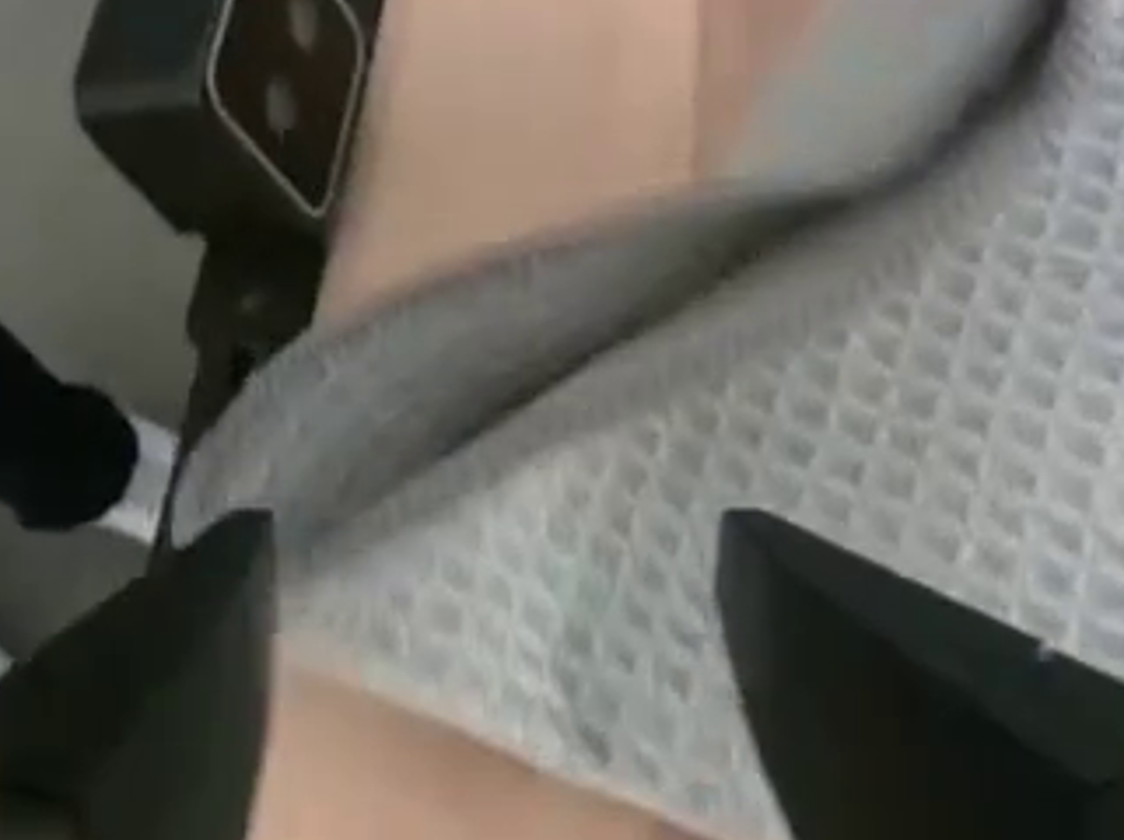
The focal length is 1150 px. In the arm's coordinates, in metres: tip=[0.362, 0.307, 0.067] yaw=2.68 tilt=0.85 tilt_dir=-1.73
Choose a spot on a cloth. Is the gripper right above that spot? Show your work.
Cloth: at (1080, 327)
Going straight down, the gripper lands at: (640, 677)
Offset right in the picture ≈ 0.071 m
Offset up in the picture ≈ 0.049 m
Picture right, in the arm's axes = (cos(yaw), sin(yaw)) = (cos(2.68), sin(2.68)) = (-0.895, 0.445)
Picture up, in the arm's axes = (-sin(yaw), cos(yaw)) = (-0.445, -0.895)
Move = offset right · picture right + offset up · picture up = 0.071 · (-0.895, 0.445) + 0.049 · (-0.445, -0.895) = (-0.085, -0.012) m
Target = tip + move = (0.362, 0.307) + (-0.085, -0.012) = (0.277, 0.295) m
Length of the move = √((-0.085)² + (-0.012)²) = 0.086 m
Lined up (within 0.02 m)? 0.086 ≥ 0.02, so no
